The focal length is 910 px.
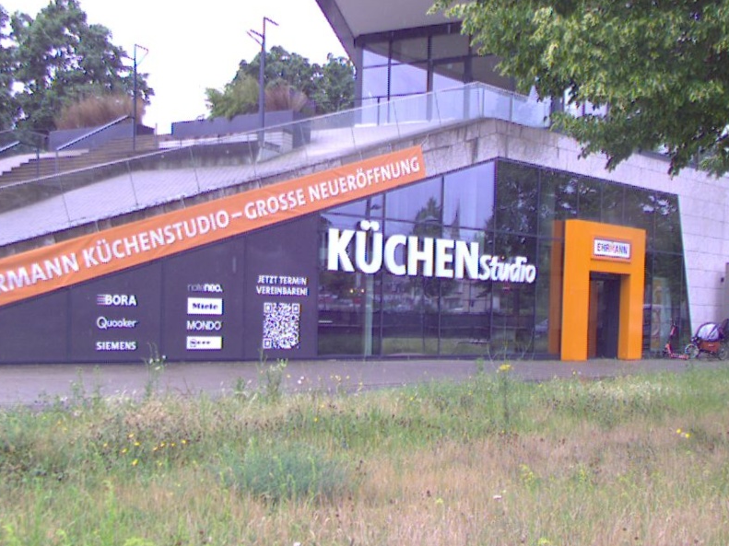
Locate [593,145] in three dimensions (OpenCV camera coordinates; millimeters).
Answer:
(2553, -1360, 10515)

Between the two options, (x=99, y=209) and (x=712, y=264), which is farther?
(x=712, y=264)

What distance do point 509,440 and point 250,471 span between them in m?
3.19

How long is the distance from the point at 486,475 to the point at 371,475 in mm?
904

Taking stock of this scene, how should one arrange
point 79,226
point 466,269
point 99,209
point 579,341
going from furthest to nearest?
1. point 579,341
2. point 466,269
3. point 99,209
4. point 79,226

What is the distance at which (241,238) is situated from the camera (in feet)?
64.8

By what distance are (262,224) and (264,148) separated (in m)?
3.43

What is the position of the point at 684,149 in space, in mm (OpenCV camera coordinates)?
(3417, -1258, 10156)

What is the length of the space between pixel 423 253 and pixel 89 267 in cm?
884

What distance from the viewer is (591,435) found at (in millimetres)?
9325

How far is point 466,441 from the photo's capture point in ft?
27.4

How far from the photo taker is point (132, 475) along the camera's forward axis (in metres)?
6.30

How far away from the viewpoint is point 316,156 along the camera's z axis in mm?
21840

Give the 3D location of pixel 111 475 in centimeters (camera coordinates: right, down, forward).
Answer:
(-175, 134, 614)

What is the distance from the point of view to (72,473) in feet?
19.6

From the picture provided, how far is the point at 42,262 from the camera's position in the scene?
1687cm

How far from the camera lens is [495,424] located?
9510 millimetres

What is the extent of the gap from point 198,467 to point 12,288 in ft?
37.5

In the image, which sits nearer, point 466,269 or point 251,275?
point 251,275

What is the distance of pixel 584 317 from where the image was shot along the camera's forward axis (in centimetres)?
2736

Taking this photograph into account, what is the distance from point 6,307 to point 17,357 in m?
0.94

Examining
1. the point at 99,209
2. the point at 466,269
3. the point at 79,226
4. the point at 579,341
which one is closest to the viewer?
the point at 79,226

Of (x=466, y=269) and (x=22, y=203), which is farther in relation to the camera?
(x=466, y=269)
